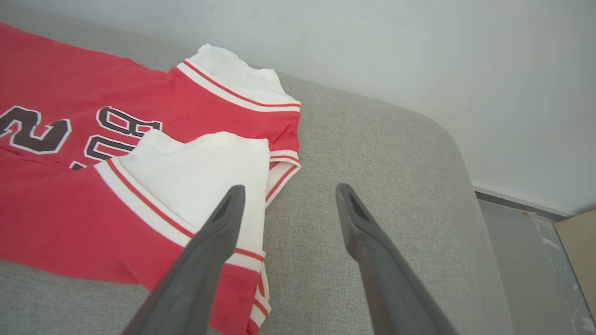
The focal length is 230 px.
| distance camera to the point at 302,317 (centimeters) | 18 |
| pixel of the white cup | No white cup in this image |
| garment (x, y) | 70,210 |
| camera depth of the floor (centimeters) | 71 |
